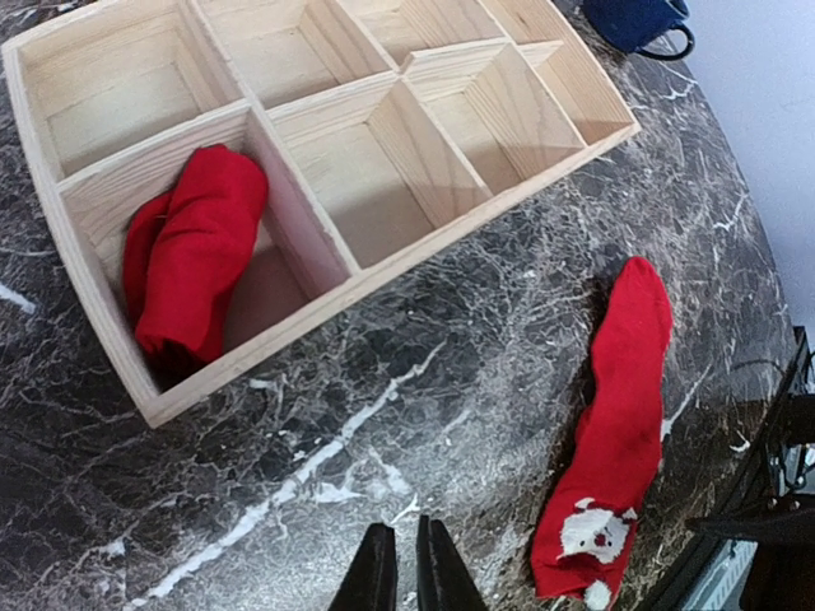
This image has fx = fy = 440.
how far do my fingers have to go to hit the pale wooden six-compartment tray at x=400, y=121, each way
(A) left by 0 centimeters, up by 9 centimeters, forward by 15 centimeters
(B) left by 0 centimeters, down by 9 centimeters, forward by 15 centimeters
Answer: A
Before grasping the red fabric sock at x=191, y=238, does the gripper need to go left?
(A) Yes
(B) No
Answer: A
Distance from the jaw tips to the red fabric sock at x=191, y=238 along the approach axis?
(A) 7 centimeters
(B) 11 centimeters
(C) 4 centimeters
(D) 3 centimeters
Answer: A
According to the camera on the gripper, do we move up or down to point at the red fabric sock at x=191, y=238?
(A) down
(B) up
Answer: B
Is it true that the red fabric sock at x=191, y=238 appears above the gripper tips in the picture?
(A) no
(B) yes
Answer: B
